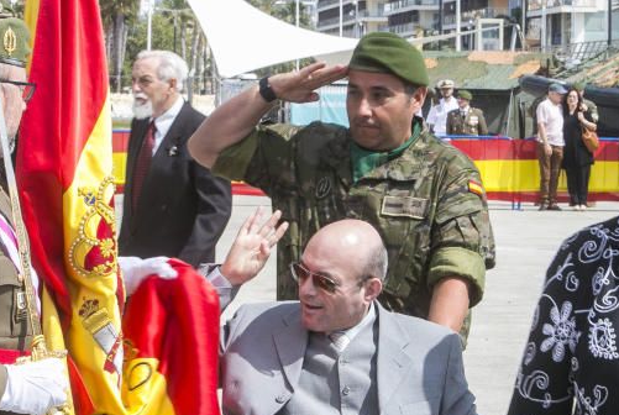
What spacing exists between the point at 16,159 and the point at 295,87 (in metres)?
0.97

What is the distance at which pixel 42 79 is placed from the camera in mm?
4514

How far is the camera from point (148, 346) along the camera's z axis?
4.60m

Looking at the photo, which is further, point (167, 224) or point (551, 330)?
point (167, 224)

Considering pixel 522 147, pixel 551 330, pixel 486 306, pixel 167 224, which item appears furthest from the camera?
pixel 522 147

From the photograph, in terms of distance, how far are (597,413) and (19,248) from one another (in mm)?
1337

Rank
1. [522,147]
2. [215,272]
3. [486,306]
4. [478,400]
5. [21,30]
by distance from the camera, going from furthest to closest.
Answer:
[522,147] > [486,306] > [478,400] > [215,272] > [21,30]

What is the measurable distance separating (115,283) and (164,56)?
415 centimetres

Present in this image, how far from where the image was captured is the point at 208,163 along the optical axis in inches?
210

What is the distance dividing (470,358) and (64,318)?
7777 mm

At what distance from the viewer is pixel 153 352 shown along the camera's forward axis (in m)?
4.60

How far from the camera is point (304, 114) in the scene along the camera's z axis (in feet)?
165

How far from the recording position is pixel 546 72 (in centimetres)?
7098

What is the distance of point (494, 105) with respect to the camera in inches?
2789

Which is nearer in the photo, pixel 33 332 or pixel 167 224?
pixel 33 332

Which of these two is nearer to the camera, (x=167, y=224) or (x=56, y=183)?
(x=56, y=183)

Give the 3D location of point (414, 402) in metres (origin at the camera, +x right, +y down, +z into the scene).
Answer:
(0.29, 0.53, 4.69)

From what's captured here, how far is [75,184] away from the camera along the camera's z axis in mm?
4372

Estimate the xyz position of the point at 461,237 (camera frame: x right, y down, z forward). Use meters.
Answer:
(0.46, 0.09, 5.17)

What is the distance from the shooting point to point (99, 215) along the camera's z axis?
435 cm

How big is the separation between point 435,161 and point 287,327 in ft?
2.56

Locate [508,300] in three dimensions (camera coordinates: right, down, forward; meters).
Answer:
(1.76, 0.83, 15.21)

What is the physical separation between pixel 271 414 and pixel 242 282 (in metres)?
0.42
